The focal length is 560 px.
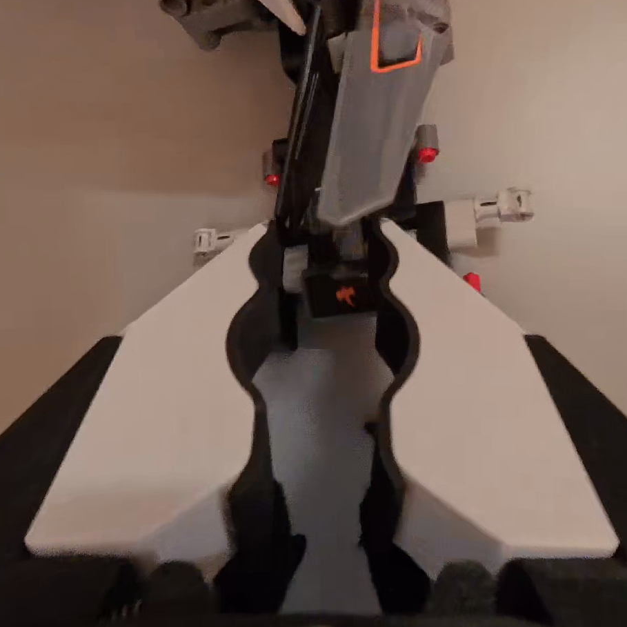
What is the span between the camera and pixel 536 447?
0.075m

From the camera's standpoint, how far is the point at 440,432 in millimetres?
77

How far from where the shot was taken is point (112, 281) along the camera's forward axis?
0.190 metres

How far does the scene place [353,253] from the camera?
14.3cm

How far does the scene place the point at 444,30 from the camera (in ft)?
0.426
